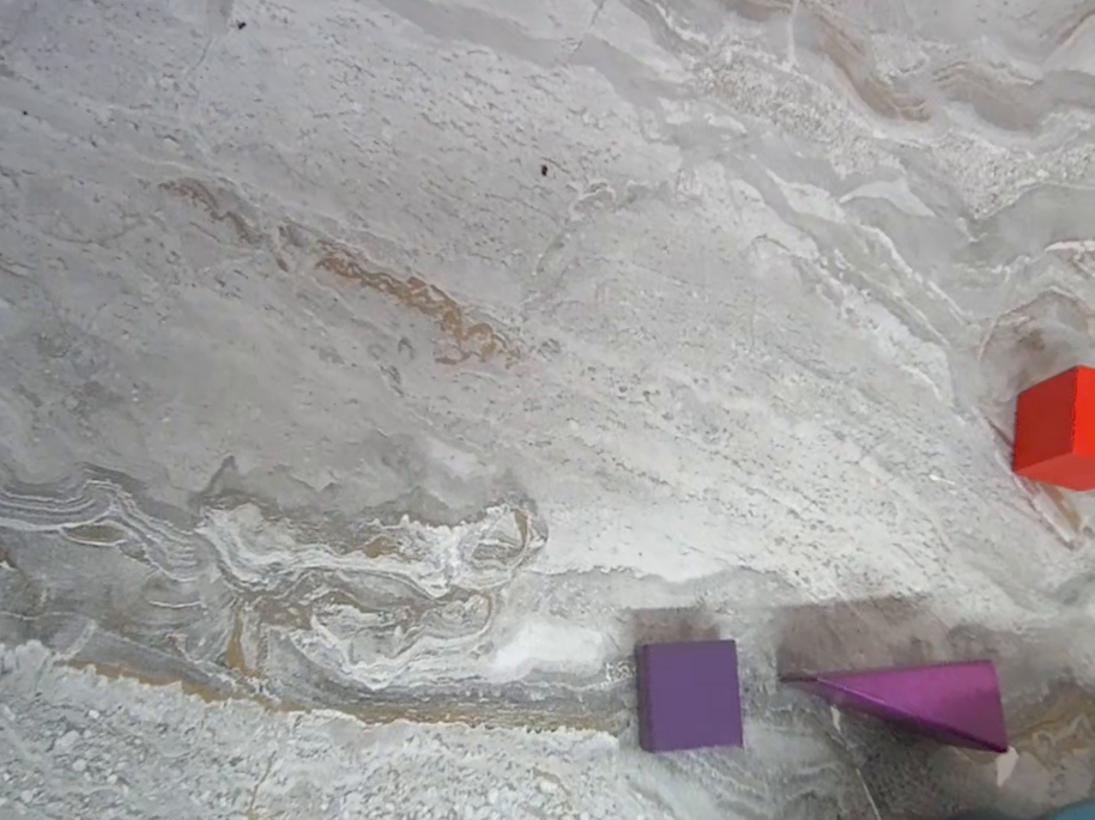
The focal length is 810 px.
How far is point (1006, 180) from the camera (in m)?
0.309
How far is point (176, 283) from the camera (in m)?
0.251
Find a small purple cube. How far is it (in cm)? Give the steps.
Position in the image: (691, 698)
Edges: (639, 699), (739, 693)
Size in the image = √((739 - 639)² + (699 - 693)²) = 100 px
Real size ≈ 3.0 cm
Distance = focal length × real size / size in the image = 810 × 3.0 / 100 = 24.3 cm
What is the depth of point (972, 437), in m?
0.287
